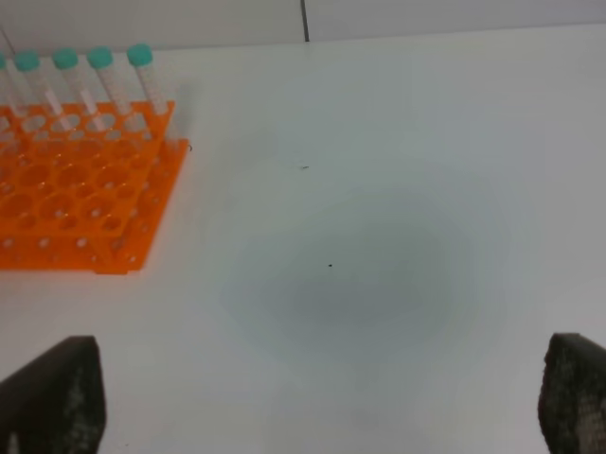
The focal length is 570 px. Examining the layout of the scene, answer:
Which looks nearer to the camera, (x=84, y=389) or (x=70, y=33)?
(x=84, y=389)

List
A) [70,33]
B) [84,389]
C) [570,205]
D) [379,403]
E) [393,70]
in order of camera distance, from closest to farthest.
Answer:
[84,389]
[379,403]
[570,205]
[393,70]
[70,33]

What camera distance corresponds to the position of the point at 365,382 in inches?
15.60

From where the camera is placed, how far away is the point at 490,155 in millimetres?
532

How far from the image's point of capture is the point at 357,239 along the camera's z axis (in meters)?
0.483

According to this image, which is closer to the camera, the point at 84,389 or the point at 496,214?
the point at 84,389

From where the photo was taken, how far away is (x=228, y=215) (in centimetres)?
52.1

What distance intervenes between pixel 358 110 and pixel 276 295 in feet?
0.805

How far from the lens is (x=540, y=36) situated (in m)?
0.652

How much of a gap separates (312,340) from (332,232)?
0.351 ft

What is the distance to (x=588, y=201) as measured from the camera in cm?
48.1

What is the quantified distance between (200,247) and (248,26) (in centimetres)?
32.9

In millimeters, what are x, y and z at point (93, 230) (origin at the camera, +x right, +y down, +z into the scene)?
(-163, -1, 452)

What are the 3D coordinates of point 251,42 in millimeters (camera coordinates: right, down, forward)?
(-61, -235, 711)

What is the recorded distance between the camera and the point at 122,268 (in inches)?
18.96

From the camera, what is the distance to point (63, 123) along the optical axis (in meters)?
0.546

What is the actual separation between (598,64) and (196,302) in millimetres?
481

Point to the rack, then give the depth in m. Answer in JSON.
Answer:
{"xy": [77, 199], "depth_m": 0.473}
